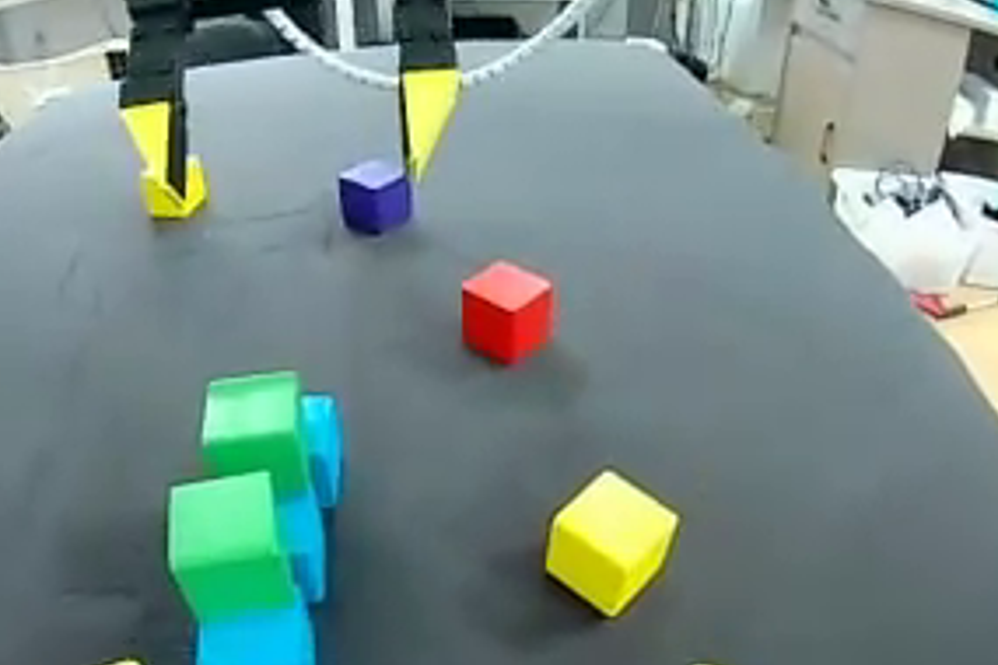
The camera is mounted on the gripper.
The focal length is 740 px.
Input: Imagine the robot picked up the yellow cube at 607,533 and placed it at the purple cube at 372,190. Would it have moved the object closer to the camera or farther from the camera?
Output: Farther.
Input: Getting the yellow cube at 607,533 to the purple cube at 372,190 means moving it which way on screen, right or left?
Output: Left.
Input: Getting the green cube at 225,540 to the red cube at 506,302 means moving it which way on screen, right or left?
Output: Right.
Input: Does the red cube at 506,302 have to move farther from or closer to the camera to get to the green cube at 225,540?
Output: Closer.
